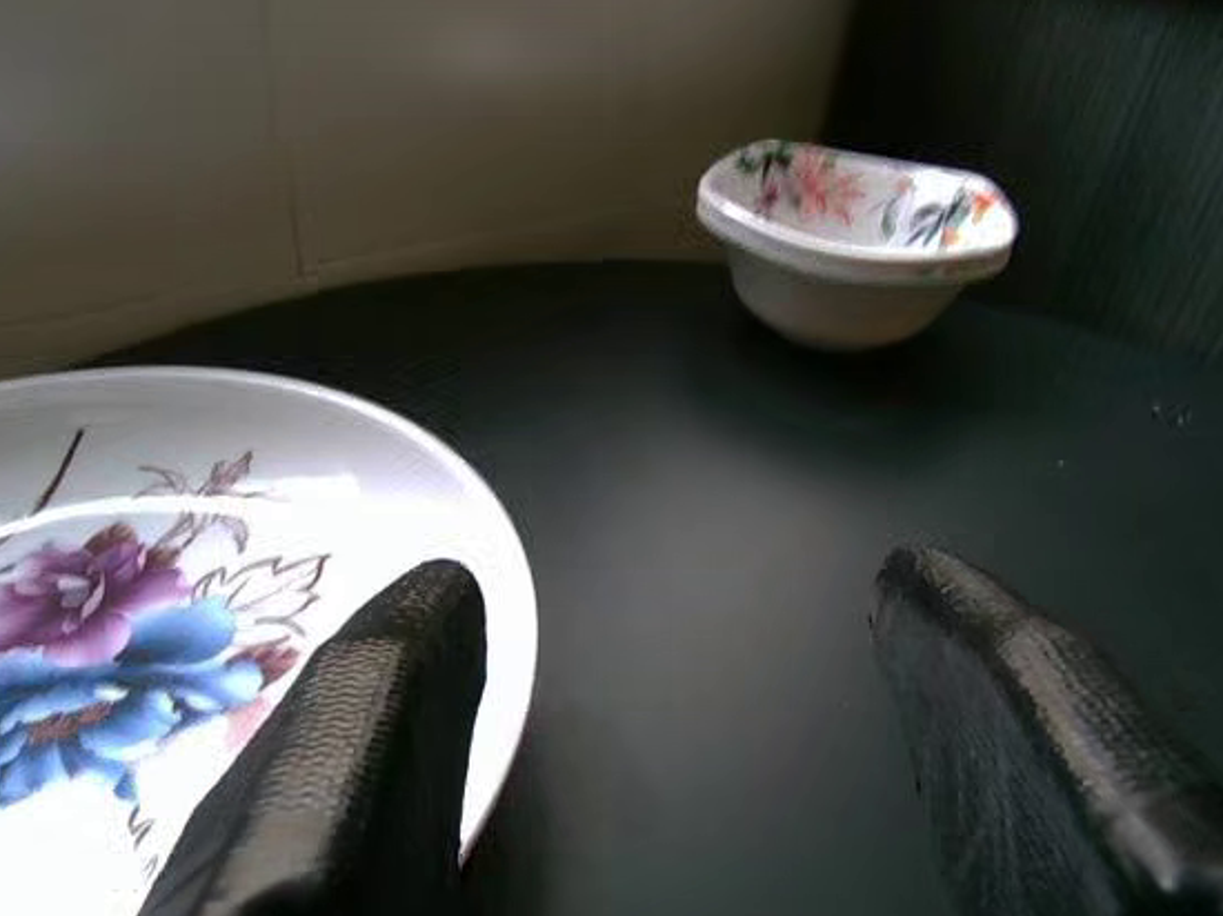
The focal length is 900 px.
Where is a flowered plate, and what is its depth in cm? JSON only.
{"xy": [130, 545], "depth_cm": 22.5}
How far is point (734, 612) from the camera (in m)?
0.24
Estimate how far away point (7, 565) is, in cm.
21.7
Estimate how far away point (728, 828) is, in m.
0.19
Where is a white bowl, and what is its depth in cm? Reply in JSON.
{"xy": [877, 265], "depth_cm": 31.6}
